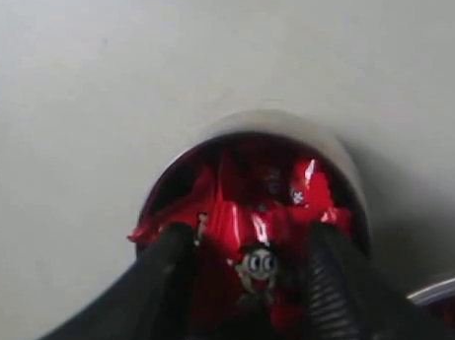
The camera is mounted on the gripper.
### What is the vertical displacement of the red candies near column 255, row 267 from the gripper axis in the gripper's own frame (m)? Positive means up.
-0.007

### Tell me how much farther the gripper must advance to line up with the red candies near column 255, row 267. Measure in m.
0.005

